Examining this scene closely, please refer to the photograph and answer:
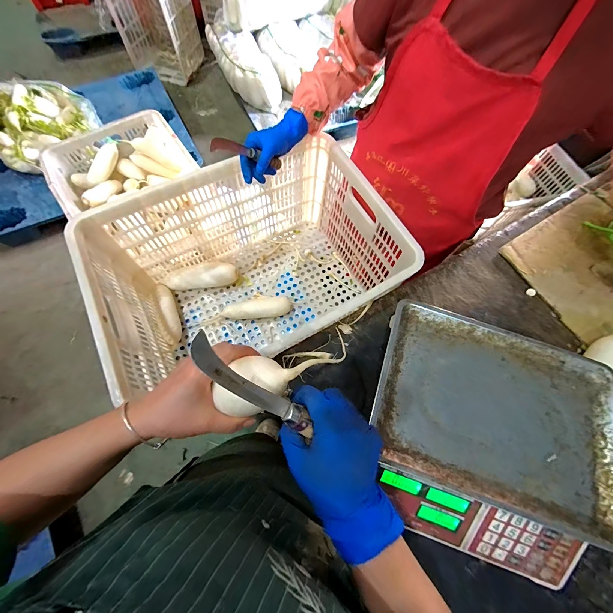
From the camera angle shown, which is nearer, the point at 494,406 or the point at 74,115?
the point at 494,406

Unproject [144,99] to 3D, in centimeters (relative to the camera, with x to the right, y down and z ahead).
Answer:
(-99.2, -126.6, 171.8)

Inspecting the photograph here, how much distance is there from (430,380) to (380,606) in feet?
0.872

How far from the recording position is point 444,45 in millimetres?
386

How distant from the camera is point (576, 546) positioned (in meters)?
0.376

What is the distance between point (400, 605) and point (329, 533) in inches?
3.03

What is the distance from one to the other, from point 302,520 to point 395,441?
0.516 ft

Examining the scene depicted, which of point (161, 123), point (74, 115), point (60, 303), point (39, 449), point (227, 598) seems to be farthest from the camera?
point (74, 115)

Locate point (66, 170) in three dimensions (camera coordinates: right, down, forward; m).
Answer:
(-0.858, -0.487, 1.004)

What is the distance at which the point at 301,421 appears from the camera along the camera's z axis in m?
0.262

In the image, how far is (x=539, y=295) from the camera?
0.578 metres

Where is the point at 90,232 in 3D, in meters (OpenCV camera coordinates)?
(-0.440, -0.150, 0.570)

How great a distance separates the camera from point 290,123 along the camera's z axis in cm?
56.6

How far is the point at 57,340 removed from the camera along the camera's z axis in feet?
4.436

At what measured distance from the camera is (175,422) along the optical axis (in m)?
0.286

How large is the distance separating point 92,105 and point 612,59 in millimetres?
2151

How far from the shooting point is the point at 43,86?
155.2cm

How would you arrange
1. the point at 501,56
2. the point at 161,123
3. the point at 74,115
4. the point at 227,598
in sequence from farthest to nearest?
1. the point at 74,115
2. the point at 161,123
3. the point at 501,56
4. the point at 227,598

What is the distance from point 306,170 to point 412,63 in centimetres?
34.6

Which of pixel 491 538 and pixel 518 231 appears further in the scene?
pixel 518 231

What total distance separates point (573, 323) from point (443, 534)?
1.527 ft

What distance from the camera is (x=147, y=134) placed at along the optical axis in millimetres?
1057
